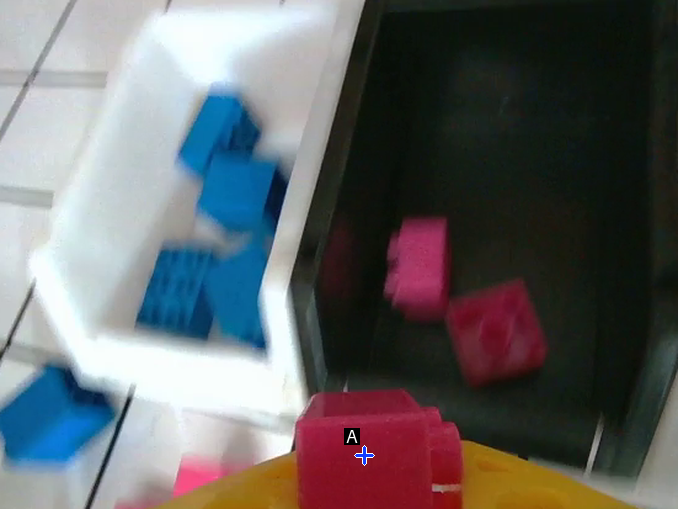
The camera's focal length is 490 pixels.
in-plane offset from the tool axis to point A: Left: 0 cm; up: 3 cm
